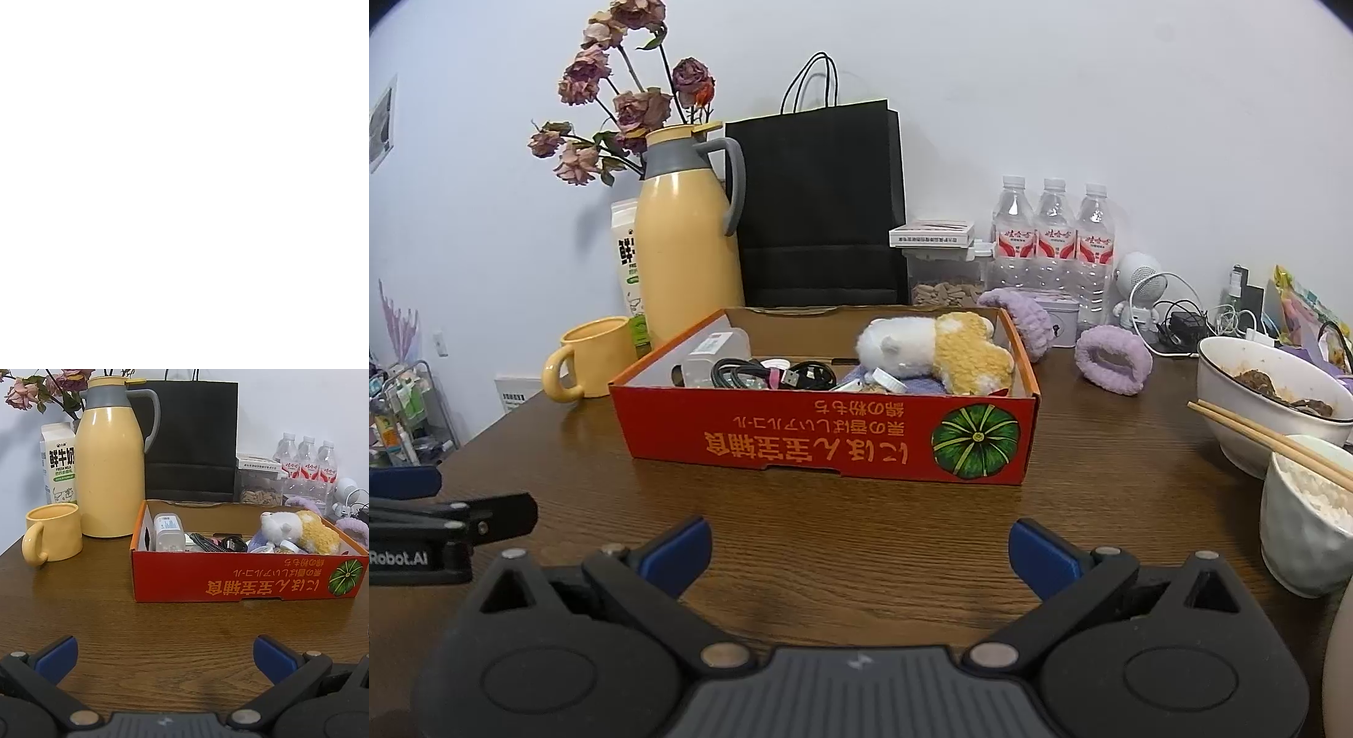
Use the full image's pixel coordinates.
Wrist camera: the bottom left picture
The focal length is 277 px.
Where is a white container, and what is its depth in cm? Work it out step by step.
Position in the image: (168, 535)
Endpoints: (155, 533), (183, 532)
Span in pixels = √((183 - 155)² + (533 - 532)²) = 28 px
True span ≈ 3.9 cm
Depth = focal length × true span / span in pixels = 277 × 3.9 / 28 = 38.6 cm
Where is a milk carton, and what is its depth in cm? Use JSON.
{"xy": [58, 463], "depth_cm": 54.4}
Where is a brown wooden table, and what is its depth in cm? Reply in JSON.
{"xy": [94, 618], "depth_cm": 31.4}
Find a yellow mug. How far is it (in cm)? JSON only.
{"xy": [53, 533], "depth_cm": 41.8}
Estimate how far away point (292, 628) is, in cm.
29.7
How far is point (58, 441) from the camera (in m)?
0.52
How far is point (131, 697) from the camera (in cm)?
21.8
